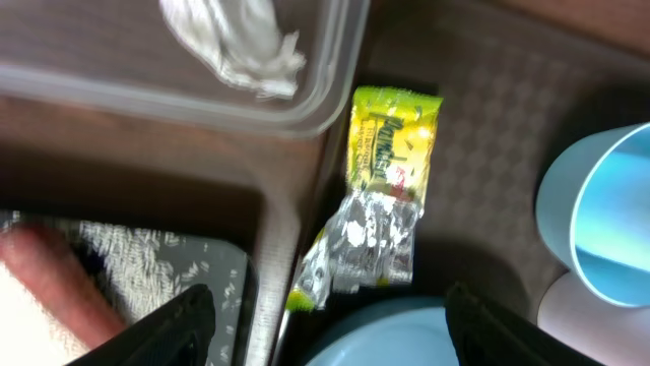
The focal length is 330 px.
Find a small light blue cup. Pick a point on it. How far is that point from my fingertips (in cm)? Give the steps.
Where the fingertips would meet: pixel (324, 300), depth ≈ 9.5 cm
Small light blue cup: pixel (592, 208), depth ≈ 20.7 cm
Forward = object depth − fingertip depth = 20.7 − 9.5 = 11.2 cm
Right of the fingertips ≈ 16.9 cm
Down from the fingertips ≈ -1.8 cm
Total distance = √(forward² + right² + down²) = √(11.2² + 16.9² + (-1.8)²) = 20.4 cm
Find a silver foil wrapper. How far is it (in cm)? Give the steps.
Pixel: (360, 255)
Opposite edges: (351, 292), (367, 191)
Size in pixels = √((367 − 351)² + (292 − 191)²) = 102 px
Actual size ≈ 7.0 cm
Distance = focal length × actual size / size in pixels = 330 × 7.0 / 102 = 22.6 cm
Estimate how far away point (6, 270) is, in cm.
20.2
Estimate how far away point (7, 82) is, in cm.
18.7
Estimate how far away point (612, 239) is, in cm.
19.7
